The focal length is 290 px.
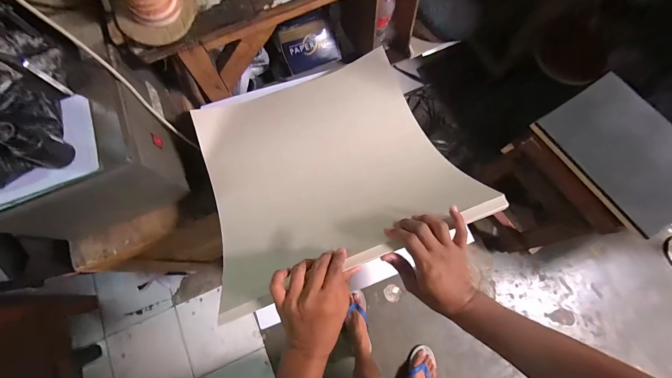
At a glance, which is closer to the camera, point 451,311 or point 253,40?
point 451,311

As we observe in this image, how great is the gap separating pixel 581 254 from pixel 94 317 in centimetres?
204.5

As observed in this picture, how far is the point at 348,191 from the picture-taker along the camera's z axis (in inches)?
23.71

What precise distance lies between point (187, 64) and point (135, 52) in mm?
114

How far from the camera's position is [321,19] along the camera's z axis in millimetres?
1127

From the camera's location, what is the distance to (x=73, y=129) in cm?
48.1

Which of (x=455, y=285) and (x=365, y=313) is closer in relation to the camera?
(x=455, y=285)

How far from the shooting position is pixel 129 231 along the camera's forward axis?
660 millimetres

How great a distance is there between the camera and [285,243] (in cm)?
55.1

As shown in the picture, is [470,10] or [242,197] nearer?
[242,197]

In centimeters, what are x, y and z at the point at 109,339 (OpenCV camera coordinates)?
(-89.9, 59.7, 115.3)

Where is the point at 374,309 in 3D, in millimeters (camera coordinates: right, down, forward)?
(157, 495, 1191)

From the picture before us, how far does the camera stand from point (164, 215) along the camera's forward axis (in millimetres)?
678

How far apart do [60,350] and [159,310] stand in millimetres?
311

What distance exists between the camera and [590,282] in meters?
1.222

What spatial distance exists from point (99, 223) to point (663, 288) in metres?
1.998

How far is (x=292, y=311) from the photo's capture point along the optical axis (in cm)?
35.9

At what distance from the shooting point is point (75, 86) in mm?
517

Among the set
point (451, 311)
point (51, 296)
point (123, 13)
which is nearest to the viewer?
point (451, 311)

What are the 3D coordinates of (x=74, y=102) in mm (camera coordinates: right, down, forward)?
(-442, -146, 491)

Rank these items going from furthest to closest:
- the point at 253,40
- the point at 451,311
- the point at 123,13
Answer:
the point at 253,40 > the point at 123,13 > the point at 451,311

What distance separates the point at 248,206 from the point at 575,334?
1.384 m

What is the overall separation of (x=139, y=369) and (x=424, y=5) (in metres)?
1.826
